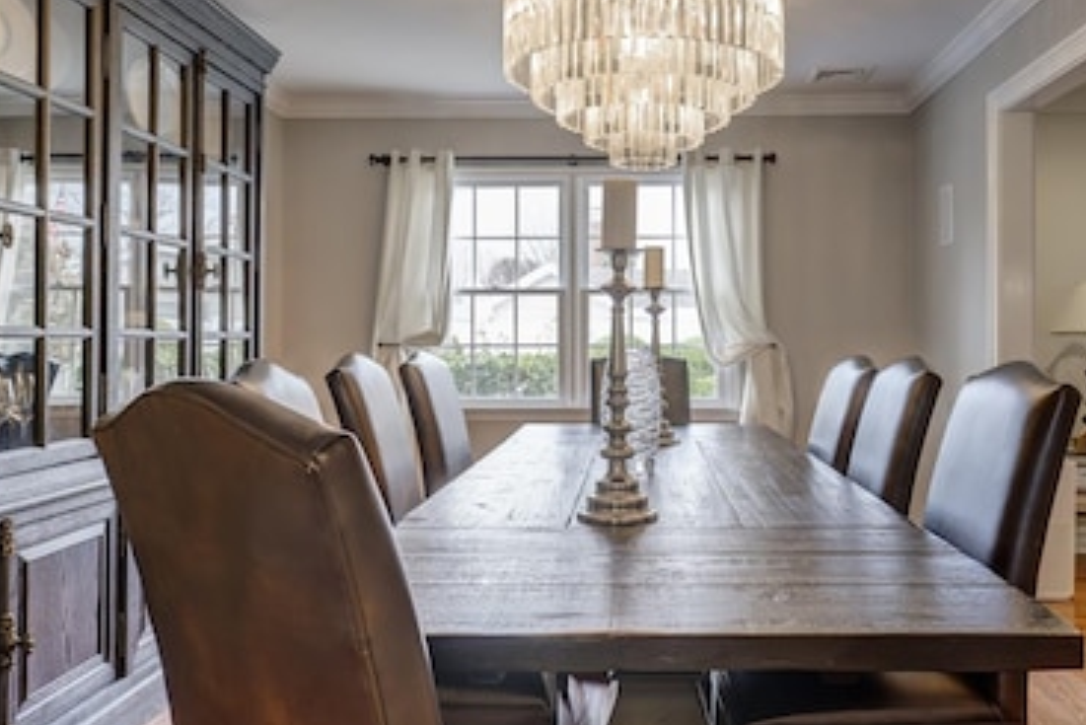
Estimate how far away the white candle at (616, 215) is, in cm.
197.4
